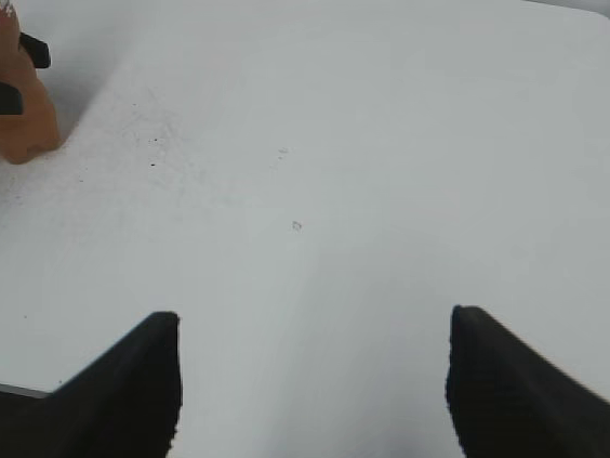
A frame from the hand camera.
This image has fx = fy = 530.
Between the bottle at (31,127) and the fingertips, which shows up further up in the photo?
the bottle at (31,127)
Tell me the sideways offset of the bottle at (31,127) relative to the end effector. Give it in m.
left by 0.216
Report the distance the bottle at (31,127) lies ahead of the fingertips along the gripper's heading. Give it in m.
0.320
